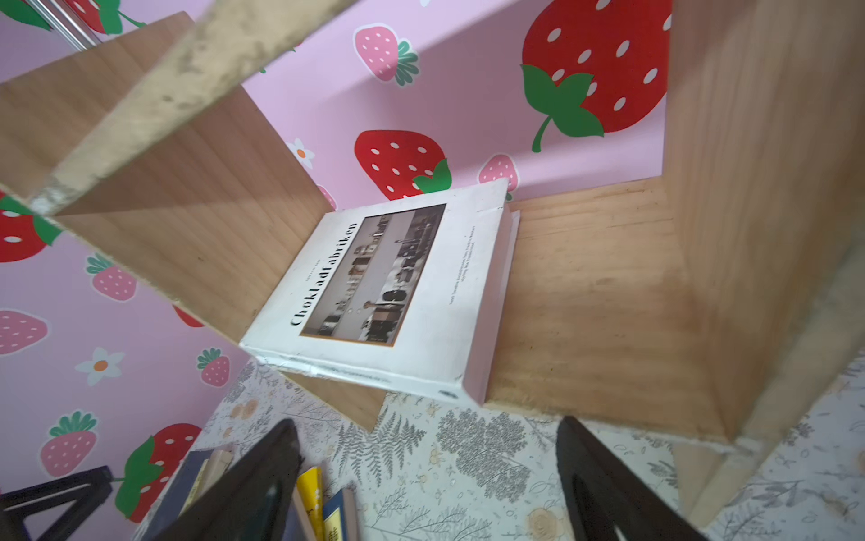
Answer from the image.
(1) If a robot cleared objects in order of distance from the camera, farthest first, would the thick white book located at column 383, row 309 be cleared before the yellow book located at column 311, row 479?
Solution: no
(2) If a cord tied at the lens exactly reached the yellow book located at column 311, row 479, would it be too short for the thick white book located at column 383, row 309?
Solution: no
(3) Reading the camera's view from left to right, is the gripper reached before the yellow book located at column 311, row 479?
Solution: no
